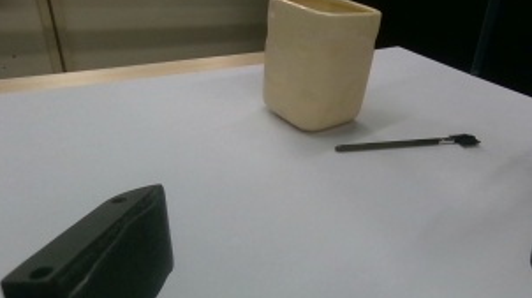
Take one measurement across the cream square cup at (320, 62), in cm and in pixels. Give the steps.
True size ≈ 9.9 cm
Edges: (264, 52), (368, 72)
Size in pixels = sqrt((368 - 264)^2 + (72 - 52)^2) = 106 px
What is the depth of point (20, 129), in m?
0.301
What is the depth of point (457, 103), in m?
0.496
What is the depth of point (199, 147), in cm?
31.9
